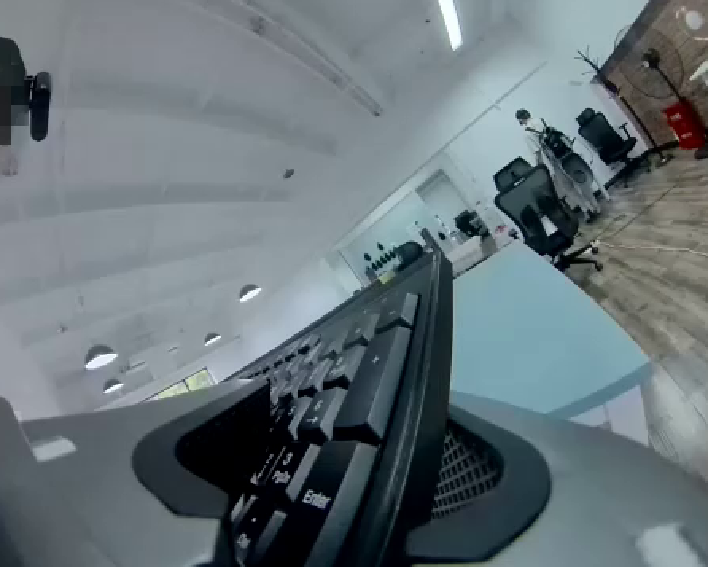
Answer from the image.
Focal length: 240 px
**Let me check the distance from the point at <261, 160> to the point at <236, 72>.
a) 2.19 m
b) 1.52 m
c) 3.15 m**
b) 1.52 m

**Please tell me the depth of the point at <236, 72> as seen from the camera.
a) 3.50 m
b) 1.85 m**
b) 1.85 m

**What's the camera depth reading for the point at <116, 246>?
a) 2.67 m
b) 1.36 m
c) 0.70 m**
a) 2.67 m

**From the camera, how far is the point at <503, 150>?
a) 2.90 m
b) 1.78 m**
a) 2.90 m

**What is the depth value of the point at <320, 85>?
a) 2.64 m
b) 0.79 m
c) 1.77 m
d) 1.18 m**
a) 2.64 m

